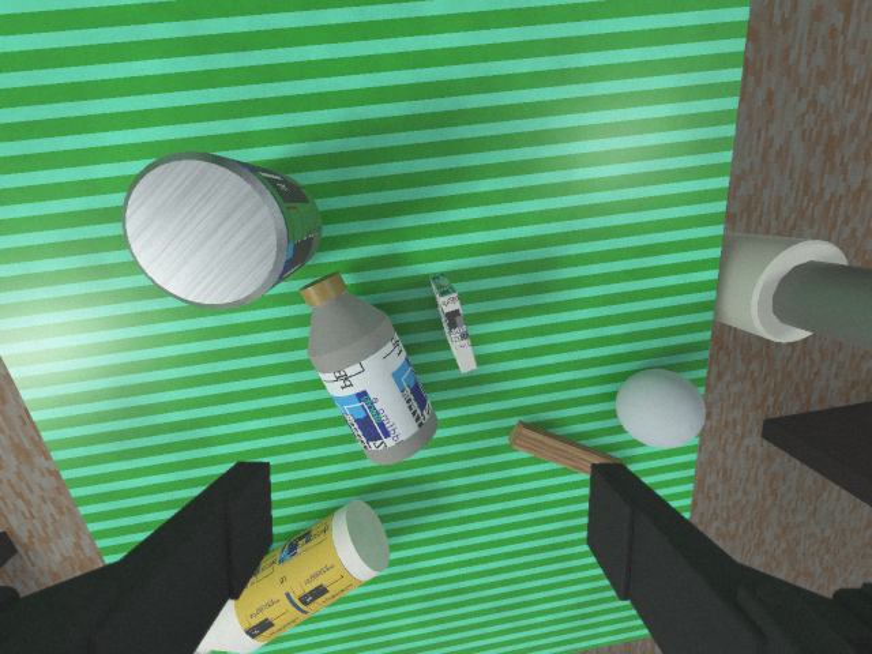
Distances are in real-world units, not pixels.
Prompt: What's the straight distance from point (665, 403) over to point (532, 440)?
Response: 11.3 cm

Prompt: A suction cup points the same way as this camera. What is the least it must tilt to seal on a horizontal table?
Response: 19 degrees

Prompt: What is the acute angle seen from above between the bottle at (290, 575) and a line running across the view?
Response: 33 degrees

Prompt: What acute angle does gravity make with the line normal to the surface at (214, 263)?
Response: 0 degrees

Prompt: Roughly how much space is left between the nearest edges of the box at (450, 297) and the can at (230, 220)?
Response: 8.7 cm

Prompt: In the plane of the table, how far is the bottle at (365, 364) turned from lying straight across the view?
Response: 67 degrees

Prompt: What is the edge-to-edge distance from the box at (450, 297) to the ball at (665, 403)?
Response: 14.7 cm

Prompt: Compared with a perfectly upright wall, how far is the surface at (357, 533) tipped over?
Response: 0 degrees

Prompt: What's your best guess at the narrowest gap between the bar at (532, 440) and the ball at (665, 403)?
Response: 3.9 cm

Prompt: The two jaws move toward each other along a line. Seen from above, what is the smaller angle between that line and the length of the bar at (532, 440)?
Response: 25 degrees

